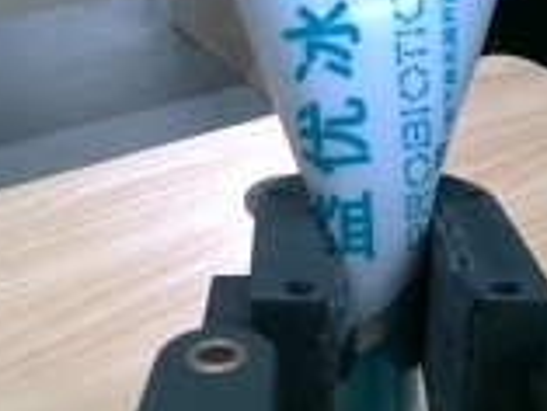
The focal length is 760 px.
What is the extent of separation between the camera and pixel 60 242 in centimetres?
36.7

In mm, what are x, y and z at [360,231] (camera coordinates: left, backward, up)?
(-10, -88, -3)

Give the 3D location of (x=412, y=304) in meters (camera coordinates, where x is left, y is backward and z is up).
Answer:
(-0.017, -0.094, -0.012)

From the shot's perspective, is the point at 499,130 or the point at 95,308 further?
the point at 499,130

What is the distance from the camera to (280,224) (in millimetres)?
91

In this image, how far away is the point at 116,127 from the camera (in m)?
1.650

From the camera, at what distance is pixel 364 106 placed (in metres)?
0.081

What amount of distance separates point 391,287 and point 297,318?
0.064ft

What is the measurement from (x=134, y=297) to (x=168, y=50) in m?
1.727

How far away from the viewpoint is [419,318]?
3.75 inches

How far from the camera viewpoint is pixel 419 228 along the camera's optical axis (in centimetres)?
9.0

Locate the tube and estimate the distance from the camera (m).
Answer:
(364, 40), 0.078 m

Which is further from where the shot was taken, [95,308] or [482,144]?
[482,144]

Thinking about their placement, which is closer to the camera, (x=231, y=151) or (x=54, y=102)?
(x=231, y=151)

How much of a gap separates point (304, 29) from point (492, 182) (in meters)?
0.362

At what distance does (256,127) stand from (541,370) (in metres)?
0.395

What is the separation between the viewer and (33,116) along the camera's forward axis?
167.6cm

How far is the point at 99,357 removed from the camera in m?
0.307
